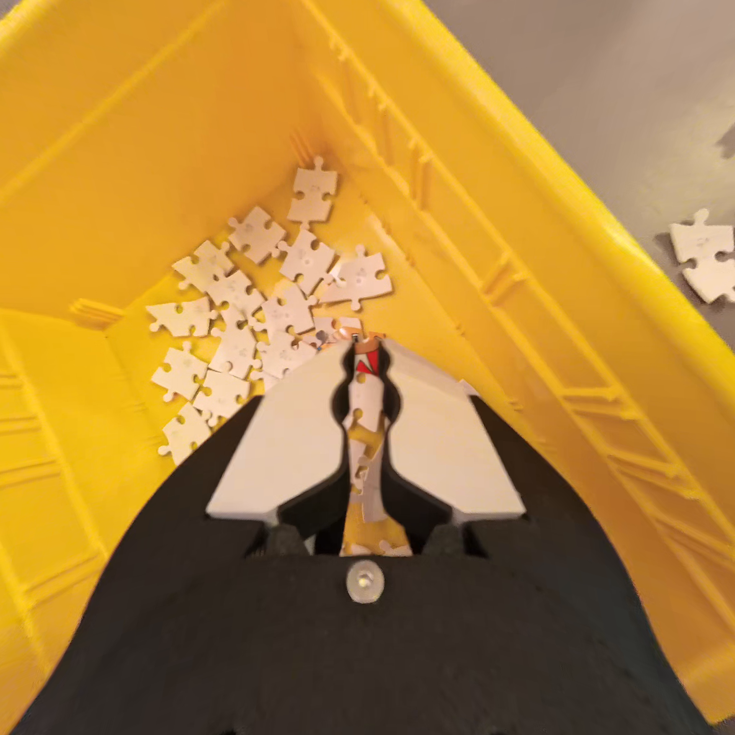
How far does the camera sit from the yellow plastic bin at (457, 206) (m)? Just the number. 0.099
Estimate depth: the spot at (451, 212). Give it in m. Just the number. 0.103
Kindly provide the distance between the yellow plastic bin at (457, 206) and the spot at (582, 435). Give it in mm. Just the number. 91
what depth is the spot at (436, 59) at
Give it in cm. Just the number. 7.2
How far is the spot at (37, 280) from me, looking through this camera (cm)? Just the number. 15.6
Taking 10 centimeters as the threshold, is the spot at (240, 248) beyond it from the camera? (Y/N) Y
